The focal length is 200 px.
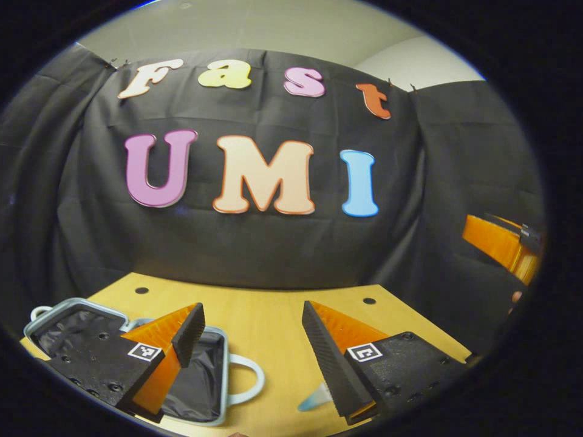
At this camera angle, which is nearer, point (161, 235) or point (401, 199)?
point (161, 235)

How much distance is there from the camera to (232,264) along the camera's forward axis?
0.640 m

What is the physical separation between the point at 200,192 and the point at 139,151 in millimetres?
304

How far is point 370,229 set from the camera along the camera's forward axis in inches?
28.75

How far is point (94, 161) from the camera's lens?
1.461 ft

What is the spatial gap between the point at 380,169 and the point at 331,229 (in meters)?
0.362

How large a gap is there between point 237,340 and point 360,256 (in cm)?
56.9

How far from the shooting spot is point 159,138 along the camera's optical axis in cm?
51.1

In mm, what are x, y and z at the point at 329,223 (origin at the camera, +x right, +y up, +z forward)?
(137, -20, 687)

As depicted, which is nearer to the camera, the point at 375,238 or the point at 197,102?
the point at 197,102

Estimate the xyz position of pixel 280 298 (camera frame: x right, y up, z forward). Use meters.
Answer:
(-0.027, -0.307, 0.611)

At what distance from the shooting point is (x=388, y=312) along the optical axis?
1.720 ft

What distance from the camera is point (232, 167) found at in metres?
0.584

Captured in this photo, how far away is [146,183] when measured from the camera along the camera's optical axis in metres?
0.523

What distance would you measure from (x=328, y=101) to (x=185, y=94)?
57.0cm

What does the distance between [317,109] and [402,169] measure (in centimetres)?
47.7

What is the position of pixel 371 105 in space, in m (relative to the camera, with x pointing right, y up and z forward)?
(0.411, 0.599, 0.720)

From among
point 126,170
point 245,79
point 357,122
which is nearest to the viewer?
point 126,170

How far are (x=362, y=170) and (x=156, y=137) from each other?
0.776 meters

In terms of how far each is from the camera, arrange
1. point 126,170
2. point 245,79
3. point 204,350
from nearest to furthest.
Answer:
point 204,350, point 126,170, point 245,79

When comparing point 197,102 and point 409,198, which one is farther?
point 409,198

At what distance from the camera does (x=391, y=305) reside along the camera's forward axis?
566 mm

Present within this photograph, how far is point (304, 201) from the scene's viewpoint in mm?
658
